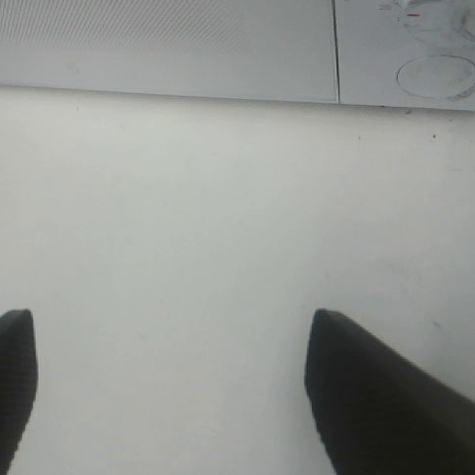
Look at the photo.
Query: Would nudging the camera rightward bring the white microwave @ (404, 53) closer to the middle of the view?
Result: Yes.
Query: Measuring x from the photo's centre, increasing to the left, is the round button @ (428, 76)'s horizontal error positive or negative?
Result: Negative.
